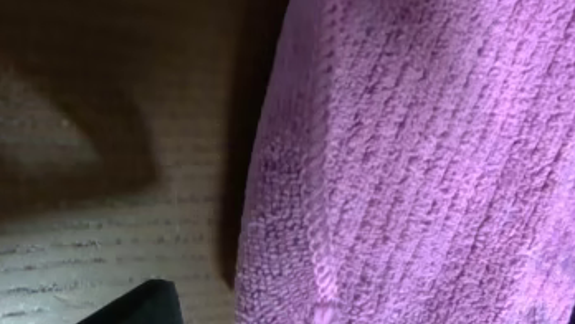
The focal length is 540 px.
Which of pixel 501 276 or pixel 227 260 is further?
pixel 501 276

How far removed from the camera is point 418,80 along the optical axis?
0.141 metres

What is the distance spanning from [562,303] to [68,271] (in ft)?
0.573

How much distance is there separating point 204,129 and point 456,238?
0.295 ft

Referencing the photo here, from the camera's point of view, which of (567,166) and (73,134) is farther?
(567,166)

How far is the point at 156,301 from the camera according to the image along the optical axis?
9.3 centimetres

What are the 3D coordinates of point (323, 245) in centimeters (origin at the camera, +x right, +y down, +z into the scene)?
(0.7, 1.6, 10.7)

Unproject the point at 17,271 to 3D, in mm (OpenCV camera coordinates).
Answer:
(-52, 21, 115)

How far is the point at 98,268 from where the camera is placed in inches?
4.77

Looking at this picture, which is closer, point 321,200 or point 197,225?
point 321,200

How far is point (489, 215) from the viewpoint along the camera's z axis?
0.166 metres

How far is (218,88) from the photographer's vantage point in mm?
120

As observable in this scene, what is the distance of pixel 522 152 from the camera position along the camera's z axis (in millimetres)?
165

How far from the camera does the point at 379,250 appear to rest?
15.2 cm

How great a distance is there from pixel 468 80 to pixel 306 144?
7.0 centimetres

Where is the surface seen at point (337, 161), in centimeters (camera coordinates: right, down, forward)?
(1.3, 0.0, 13.8)

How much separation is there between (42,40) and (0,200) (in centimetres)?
3.1

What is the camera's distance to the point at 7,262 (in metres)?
0.113

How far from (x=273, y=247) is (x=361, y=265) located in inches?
2.01

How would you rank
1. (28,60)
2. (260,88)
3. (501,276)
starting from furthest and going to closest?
(501,276), (260,88), (28,60)

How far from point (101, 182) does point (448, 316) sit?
0.112 meters

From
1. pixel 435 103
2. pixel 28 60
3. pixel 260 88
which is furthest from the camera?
pixel 435 103

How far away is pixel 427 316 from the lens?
0.167 meters
